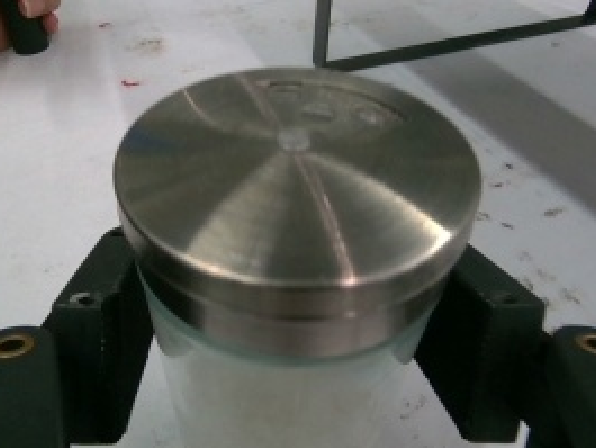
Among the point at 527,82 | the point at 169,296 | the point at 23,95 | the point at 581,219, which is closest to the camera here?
the point at 169,296

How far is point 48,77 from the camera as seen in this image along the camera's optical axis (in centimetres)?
28.6

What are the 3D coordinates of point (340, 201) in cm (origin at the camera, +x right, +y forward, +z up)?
(0.5, 6.1, 0.3)

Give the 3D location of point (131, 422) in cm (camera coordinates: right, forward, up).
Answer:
(-4.9, 13.8, -5.8)

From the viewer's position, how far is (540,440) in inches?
2.84

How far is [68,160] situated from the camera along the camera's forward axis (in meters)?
0.226

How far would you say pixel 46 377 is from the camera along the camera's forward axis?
57 mm

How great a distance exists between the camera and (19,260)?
7.04 inches

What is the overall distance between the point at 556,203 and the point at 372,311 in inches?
7.59

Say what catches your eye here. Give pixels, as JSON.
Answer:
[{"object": "glass shaker", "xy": [284, 408]}]

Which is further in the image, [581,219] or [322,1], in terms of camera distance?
[322,1]

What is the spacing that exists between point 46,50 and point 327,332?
0.335 metres

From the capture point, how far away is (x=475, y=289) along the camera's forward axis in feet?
0.263

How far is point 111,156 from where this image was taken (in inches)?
9.05

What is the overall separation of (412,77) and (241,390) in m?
0.269

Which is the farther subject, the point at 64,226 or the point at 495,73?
the point at 495,73

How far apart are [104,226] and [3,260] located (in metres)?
0.041

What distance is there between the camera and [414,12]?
37.4 centimetres
